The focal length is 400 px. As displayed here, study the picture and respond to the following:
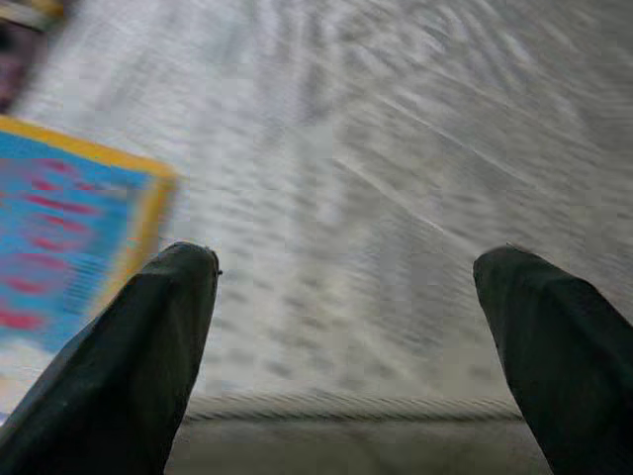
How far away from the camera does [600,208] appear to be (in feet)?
1.023

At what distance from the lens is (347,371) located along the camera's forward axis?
0.207 meters

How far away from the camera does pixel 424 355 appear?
21.7cm

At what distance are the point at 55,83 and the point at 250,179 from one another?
194 mm

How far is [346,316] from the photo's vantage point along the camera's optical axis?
22.7 centimetres

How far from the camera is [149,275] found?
0.075 metres

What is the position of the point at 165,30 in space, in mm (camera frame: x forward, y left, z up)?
(410, 154, 210)

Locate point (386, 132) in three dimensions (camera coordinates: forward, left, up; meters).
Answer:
(0.341, -0.059, 0.088)

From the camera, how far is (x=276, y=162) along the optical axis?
30.1cm

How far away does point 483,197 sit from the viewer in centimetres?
30.3

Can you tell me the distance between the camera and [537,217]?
0.971 feet

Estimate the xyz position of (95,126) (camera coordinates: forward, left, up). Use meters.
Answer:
(0.304, 0.168, 0.083)

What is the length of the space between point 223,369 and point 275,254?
0.075 m

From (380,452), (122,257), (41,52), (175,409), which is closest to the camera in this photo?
(175,409)

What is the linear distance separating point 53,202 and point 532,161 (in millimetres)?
352

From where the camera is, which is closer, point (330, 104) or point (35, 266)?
point (35, 266)

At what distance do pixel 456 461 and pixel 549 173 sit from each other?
9.60 inches

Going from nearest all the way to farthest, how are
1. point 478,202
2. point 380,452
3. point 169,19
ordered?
point 380,452 < point 478,202 < point 169,19

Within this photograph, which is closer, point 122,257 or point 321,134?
point 122,257

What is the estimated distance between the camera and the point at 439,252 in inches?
10.35

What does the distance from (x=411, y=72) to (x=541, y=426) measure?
0.397 m

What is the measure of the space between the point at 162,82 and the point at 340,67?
170mm

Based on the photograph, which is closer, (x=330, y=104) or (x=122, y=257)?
(x=122, y=257)
